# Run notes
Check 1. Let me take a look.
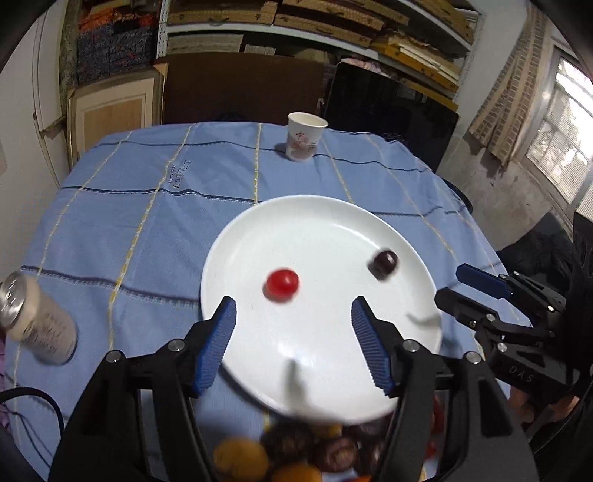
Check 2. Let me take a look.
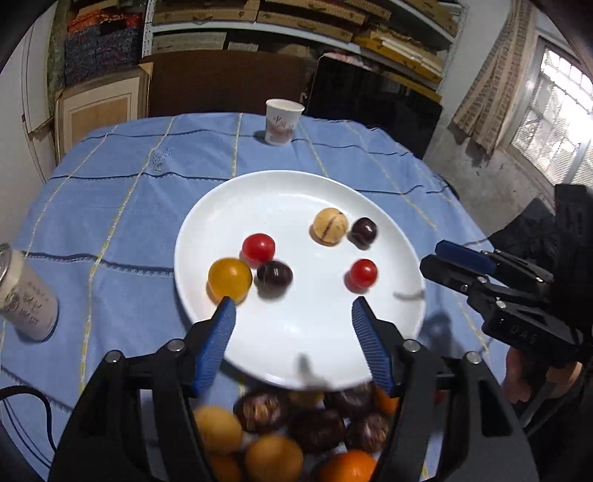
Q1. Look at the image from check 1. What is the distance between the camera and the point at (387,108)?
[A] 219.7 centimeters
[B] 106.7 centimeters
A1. [B] 106.7 centimeters

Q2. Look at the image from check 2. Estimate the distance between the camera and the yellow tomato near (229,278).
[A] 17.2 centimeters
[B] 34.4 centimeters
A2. [A] 17.2 centimeters

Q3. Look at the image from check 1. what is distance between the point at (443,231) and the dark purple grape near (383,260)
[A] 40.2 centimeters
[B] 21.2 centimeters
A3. [B] 21.2 centimeters

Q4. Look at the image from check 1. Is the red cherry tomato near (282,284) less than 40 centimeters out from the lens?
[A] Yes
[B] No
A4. [A] Yes

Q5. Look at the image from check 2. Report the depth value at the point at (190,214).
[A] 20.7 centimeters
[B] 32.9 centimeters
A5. [A] 20.7 centimeters

